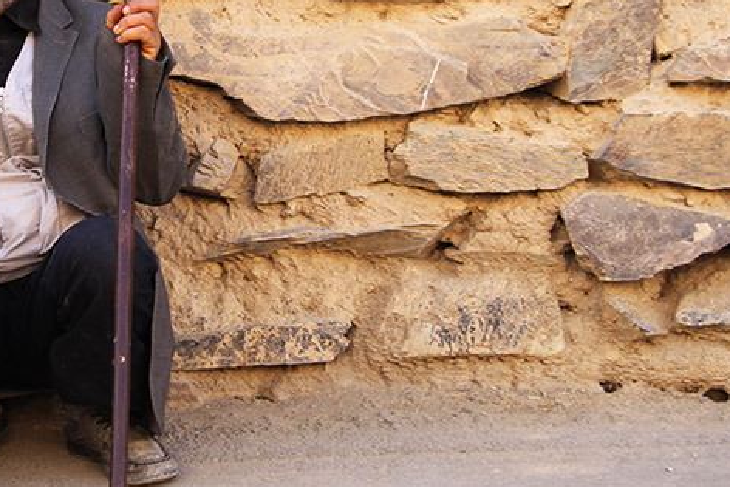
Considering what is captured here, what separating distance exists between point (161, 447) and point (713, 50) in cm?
159

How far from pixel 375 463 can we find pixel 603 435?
1.77 feet

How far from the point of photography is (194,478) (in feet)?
9.02

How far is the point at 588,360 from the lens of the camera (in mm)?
3156

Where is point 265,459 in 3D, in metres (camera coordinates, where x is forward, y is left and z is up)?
(2.87, 0.23, -0.49)

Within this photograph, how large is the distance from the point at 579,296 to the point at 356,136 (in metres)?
0.67

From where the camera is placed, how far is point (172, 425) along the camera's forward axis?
299cm

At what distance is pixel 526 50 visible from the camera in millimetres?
3063

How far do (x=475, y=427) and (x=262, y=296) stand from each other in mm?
590

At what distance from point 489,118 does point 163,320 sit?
977 mm

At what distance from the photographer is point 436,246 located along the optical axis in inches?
124

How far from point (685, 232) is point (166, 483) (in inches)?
53.3

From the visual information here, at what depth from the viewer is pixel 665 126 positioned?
3084mm

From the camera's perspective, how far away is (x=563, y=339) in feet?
10.3

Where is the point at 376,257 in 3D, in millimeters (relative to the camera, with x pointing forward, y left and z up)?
(3119, -26, -33)

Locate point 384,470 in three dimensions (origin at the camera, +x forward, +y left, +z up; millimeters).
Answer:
(2780, -37, -487)

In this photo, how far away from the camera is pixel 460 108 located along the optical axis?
3087 mm

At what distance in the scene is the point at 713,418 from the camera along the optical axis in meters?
3.07
